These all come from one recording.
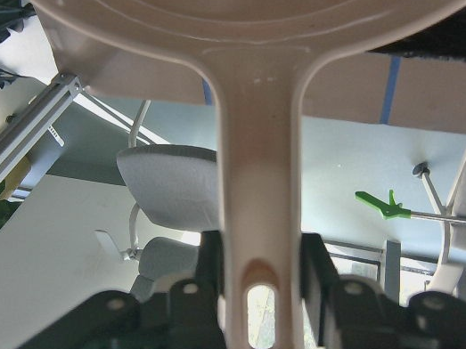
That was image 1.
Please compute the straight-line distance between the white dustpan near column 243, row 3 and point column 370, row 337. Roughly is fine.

Measured in 3D, the distance from the white dustpan near column 243, row 3 to point column 370, row 337 is 14 cm.

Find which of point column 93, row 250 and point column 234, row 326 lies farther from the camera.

Comparing point column 234, row 326 and point column 93, row 250, the more distant object is point column 93, row 250.

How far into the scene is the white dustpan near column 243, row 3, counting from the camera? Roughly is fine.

The photo places the white dustpan near column 243, row 3 at a depth of 17 cm.

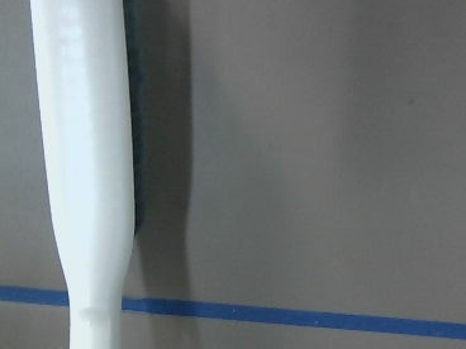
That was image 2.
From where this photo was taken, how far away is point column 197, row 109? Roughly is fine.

The distance between the camera and point column 197, row 109 comes out to 30 cm.

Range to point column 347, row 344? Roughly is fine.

From the lens, point column 347, row 344 is about 34 cm away.

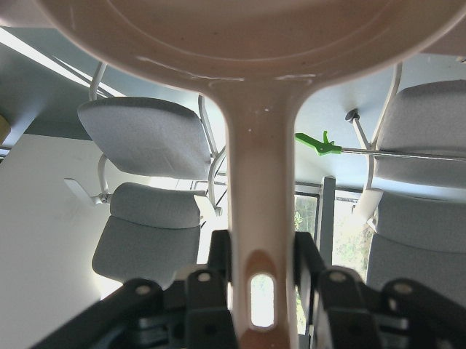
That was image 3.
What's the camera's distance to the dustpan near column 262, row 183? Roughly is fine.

From where the picture was taken, the dustpan near column 262, row 183 is about 14 cm away.

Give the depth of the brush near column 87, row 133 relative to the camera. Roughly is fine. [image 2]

The brush near column 87, row 133 appears at a camera distance of 25 cm.

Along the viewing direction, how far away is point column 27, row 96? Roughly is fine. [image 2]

Measured from the camera, point column 27, row 96 is 31 cm away.

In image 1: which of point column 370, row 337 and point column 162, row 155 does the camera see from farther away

In terms of distance to the camera, between point column 370, row 337 and point column 162, row 155 the larger belongs to point column 162, row 155.

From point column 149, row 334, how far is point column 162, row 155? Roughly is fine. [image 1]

The Euclidean distance from point column 149, row 334 to point column 162, row 155 measures 124 cm.

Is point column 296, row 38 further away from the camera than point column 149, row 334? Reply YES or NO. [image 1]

YES

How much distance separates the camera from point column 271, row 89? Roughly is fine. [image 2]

The photo places point column 271, row 89 at a depth of 30 cm.

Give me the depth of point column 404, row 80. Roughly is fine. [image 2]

Point column 404, row 80 appears at a camera distance of 29 cm.

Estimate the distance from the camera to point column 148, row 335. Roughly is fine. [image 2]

The photo places point column 148, row 335 at a depth of 34 cm.

